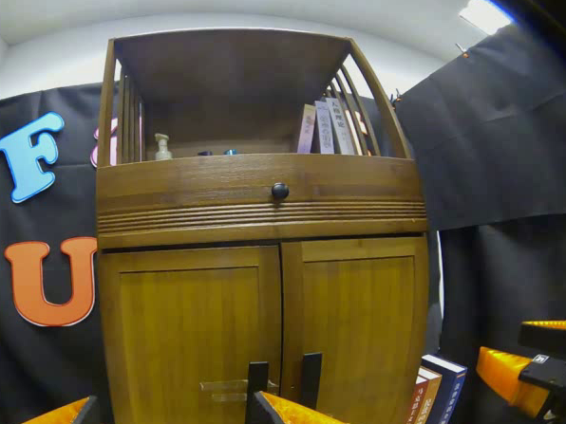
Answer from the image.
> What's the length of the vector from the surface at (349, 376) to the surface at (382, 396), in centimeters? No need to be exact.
9 cm
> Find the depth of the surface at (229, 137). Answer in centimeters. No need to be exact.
89 cm
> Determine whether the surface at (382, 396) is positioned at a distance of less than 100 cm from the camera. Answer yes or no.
yes
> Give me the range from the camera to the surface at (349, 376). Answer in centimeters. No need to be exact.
45 cm
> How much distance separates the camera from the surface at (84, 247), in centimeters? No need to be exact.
73 cm
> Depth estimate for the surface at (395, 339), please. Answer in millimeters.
466 mm
